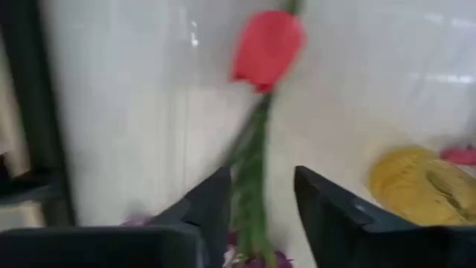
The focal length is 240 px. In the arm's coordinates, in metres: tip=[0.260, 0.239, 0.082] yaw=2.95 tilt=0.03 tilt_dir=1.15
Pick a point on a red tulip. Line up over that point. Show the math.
Red tulip: pixel (268, 45)
Spot straight below the gripper: (254, 121)
Error right in the picture ≈ 0.006 m
Error up in the picture ≈ 0.055 m
Picture right, in the arm's axes = (cos(yaw), sin(yaw)) = (cos(2.95), sin(2.95)) = (-0.982, 0.190)
Picture up, in the arm's axes = (-sin(yaw), cos(yaw)) = (-0.190, -0.982)
Move = error right * picture right + error up * picture up = 0.006 * (-0.982, 0.190) + 0.055 * (-0.190, -0.982) = (-0.016, -0.053) m
Goal = tip + move = (0.260, 0.239) + (-0.016, -0.053) = (0.244, 0.186) m
Length of the move = sqrt((-0.016)^2 + (-0.053)^2) = 0.055 m
Lined up before the move (within 0.02 m)? 0.055 >= 0.02, so no
